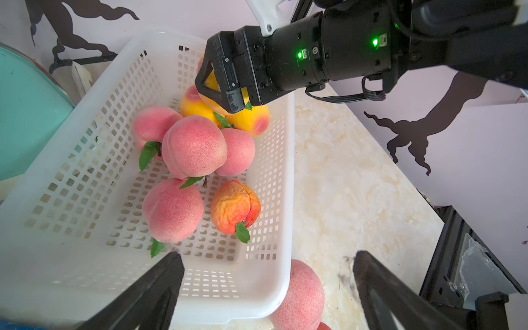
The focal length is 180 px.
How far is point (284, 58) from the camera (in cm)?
17.2
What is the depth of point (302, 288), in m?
0.230
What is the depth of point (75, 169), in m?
0.194
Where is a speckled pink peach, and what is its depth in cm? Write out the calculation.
Location: (173, 206)
Edge pixels: (163, 181), (184, 238)
Apparent size = sqrt((184 - 163)^2 + (238 - 181)^2) = 61 px
True size ≈ 7.1 cm
Depth = focal length * true size / apparent size = 180 * 7.1 / 61 = 21.0 cm
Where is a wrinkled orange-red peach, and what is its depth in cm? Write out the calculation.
Location: (235, 205)
Edge pixels: (214, 194), (253, 223)
Apparent size = sqrt((253 - 214)^2 + (223 - 194)^2) = 49 px
True size ≈ 6.8 cm
Depth = focal length * true size / apparent size = 180 * 6.8 / 49 = 25.0 cm
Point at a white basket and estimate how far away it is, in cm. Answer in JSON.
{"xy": [76, 238], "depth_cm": 20.2}
